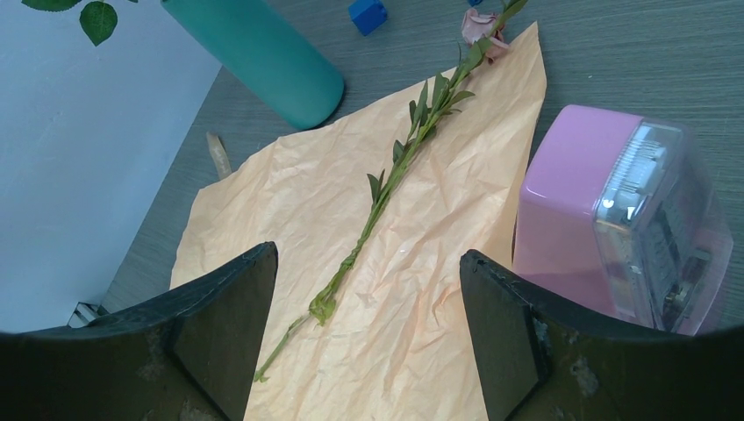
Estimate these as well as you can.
Query: In the photo, is the vase at (246, 35) right or left of the paper at (381, 366)?
Result: left
Query: The vase at (246, 35): which way does the green leafy stem at (427, 114) have to move to get there, right or left?
Result: left
Query: Say the robot moves its gripper 52 centimetres forward in the direction it's pointing. Would the fingertips end up short of where they'd be level with the green leafy stem at (427, 114)? Write 1 for yes and 0 for no.
Result: 0
Query: Hey, if I nudge the gripper 4 centimetres forward, are the fingertips going to end up short of the paper at (381, 366)? Write 1 for yes and 0 for no.
Result: 0
